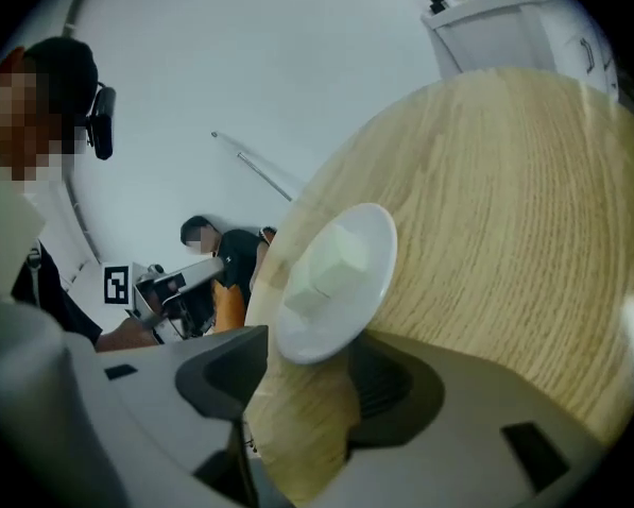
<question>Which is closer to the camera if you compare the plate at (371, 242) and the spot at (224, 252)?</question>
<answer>The plate at (371, 242).</answer>
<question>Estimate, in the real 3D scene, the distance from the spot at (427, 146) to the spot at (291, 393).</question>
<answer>0.287 metres.</answer>
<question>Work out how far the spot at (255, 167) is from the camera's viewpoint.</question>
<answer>0.679 metres.</answer>
